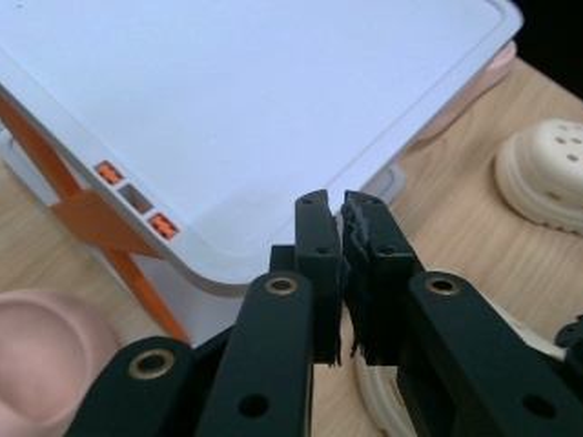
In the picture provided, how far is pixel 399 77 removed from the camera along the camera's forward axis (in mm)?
178

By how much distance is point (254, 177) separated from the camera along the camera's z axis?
139mm

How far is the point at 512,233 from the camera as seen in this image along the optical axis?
1.212ft

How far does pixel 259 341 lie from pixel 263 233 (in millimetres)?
73

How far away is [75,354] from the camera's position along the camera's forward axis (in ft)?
0.821

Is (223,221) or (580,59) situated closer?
(223,221)

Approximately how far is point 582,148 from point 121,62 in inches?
14.90

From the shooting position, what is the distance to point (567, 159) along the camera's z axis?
33.9 centimetres

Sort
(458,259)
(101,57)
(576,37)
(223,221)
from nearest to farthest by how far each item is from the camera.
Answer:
1. (223,221)
2. (101,57)
3. (458,259)
4. (576,37)

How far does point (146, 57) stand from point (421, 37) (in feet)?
0.432

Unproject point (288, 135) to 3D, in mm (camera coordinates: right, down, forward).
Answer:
(-1, -32, 151)

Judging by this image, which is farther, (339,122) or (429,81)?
(429,81)

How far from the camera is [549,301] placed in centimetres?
34.0

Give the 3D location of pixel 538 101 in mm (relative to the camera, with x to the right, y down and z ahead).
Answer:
(304, -145, 479)

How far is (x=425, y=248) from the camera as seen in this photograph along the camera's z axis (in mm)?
343

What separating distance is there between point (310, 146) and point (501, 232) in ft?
0.959

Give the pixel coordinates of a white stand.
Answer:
(230, 110)

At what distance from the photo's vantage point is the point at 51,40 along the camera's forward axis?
150mm
